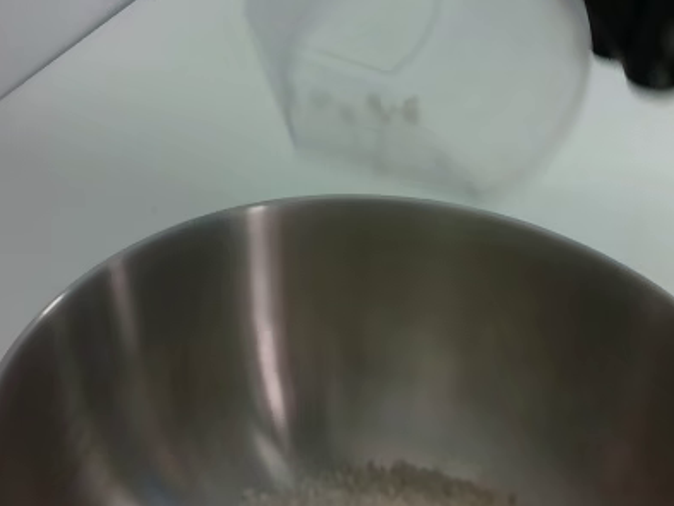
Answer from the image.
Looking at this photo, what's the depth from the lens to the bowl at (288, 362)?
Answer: 38.9 cm
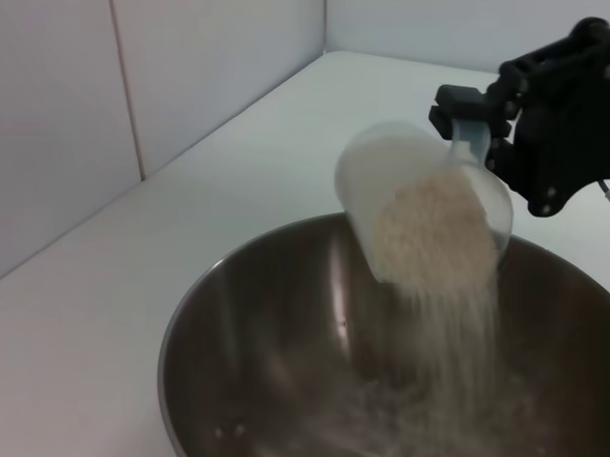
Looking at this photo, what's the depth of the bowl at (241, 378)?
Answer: 34.8 cm
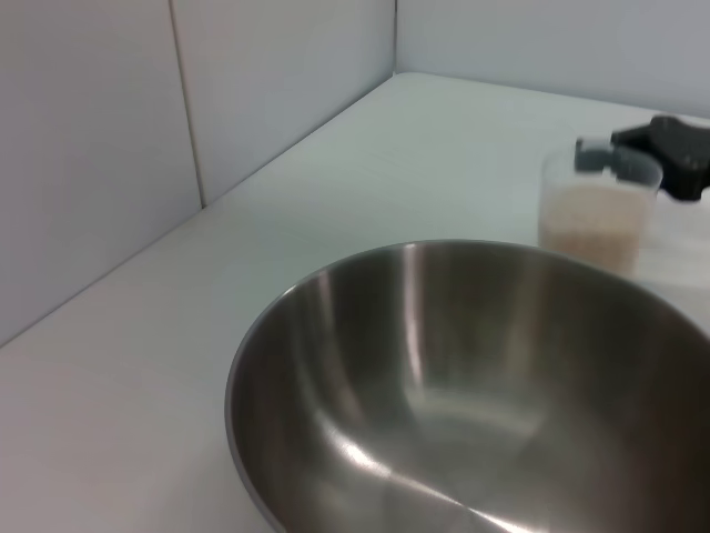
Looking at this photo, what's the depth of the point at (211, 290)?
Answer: 49.2 cm
